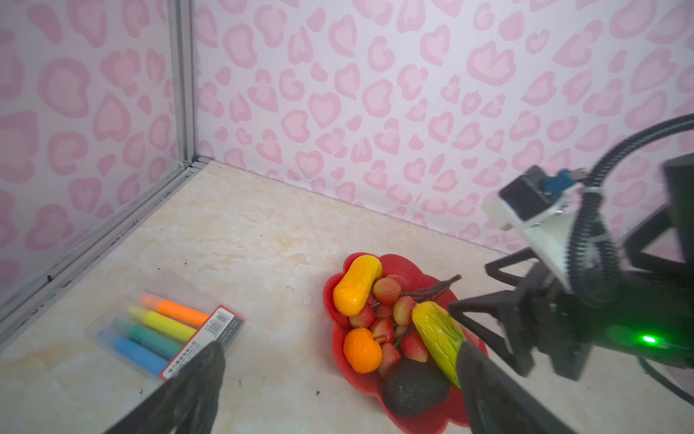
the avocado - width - 2.9 inches
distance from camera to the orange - 12.0 inches
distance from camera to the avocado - 10.9 inches
